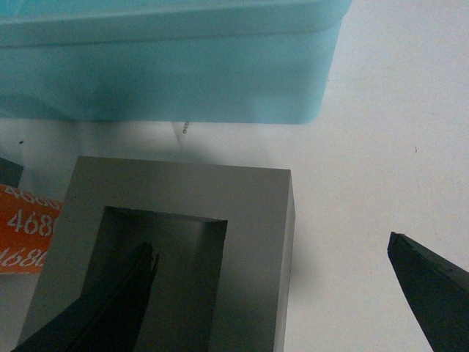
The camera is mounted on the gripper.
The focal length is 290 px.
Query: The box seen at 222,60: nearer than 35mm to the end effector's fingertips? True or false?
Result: False
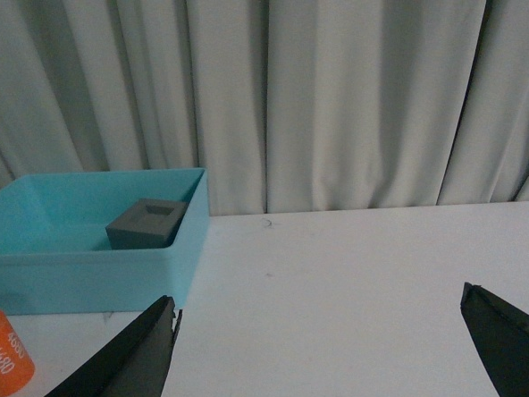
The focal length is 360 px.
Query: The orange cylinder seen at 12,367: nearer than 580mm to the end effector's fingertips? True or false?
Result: True
